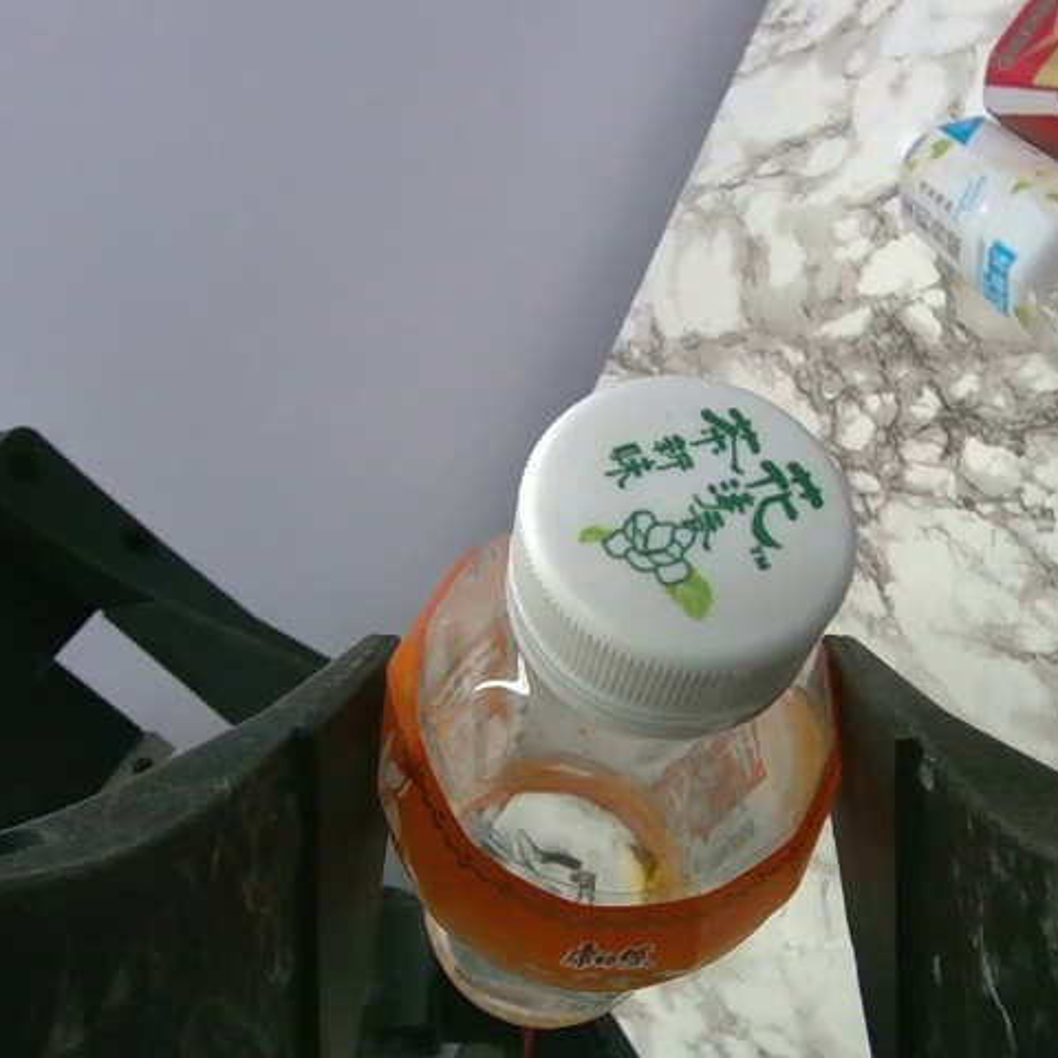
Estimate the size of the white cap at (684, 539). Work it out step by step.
Real size ≈ 3.6 cm
Endpoints: (653, 737), (709, 382)
Apparent size = sqrt((709 - 653)^2 + (737 - 382)^2) = 359 px
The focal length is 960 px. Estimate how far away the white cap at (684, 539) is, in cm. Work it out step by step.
Distance from the camera = focal length * real size / apparent size = 960 * 3.6 / 359 = 9.6 cm
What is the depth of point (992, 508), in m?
0.44
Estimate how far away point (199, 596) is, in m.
0.24
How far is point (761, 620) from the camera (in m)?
0.09
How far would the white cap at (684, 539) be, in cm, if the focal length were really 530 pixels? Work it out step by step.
Distance from the camera = focal length * real size / apparent size = 530 * 3.6 / 359 = 5.3 cm
